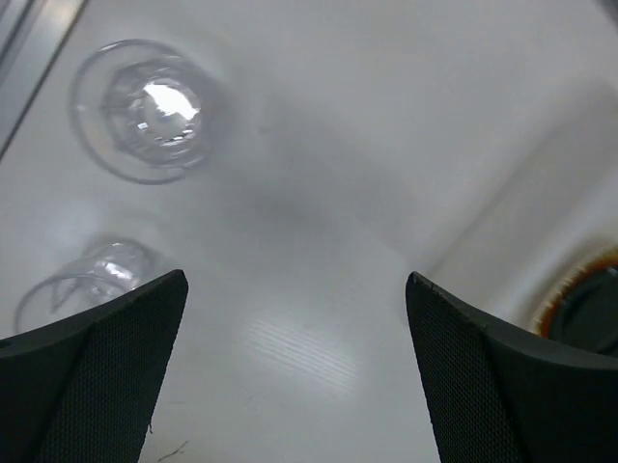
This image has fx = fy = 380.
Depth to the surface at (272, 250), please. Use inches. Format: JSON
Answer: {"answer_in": 14.2}
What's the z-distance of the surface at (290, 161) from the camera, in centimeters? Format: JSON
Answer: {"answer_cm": 33.6}
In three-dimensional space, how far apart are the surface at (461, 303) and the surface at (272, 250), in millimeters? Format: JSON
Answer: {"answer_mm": 268}
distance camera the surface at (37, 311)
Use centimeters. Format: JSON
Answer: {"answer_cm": 33.4}
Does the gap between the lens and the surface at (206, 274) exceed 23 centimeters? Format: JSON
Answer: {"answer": true}
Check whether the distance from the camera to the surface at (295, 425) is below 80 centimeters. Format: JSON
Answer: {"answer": true}
